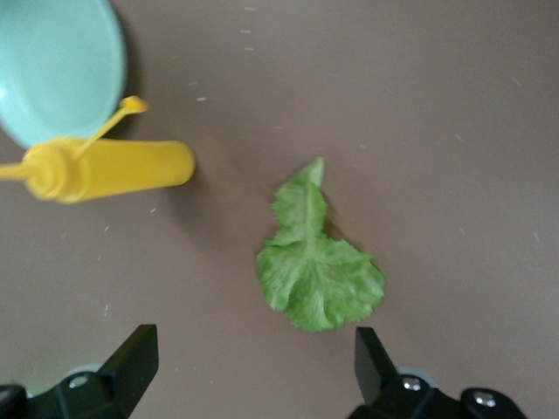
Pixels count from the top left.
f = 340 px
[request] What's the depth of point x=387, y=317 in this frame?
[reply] 0.326 m
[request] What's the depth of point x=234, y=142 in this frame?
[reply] 0.340 m
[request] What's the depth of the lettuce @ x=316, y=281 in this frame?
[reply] 0.332 m
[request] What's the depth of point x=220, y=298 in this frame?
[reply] 0.380 m
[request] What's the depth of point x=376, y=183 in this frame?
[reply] 0.306 m
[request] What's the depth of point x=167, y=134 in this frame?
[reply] 0.362 m
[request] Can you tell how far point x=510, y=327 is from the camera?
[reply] 0.294 m
